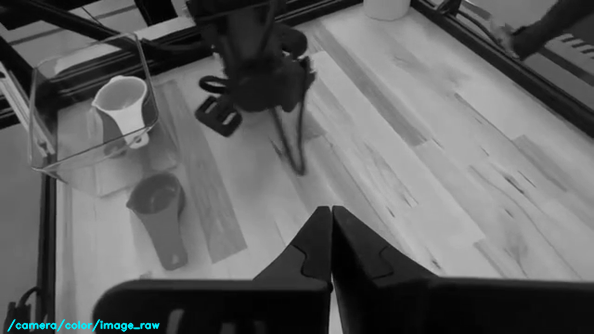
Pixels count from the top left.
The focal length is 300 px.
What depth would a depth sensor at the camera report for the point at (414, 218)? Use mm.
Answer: 374
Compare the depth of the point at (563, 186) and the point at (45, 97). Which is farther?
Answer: point at (45, 97)
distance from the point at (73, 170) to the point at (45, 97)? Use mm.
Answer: 244
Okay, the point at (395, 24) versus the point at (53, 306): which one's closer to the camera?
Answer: point at (53, 306)
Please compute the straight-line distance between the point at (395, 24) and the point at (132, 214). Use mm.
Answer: 588
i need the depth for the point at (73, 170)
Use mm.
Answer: 389
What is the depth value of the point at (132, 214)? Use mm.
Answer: 414
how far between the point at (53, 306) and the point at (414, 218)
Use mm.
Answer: 450
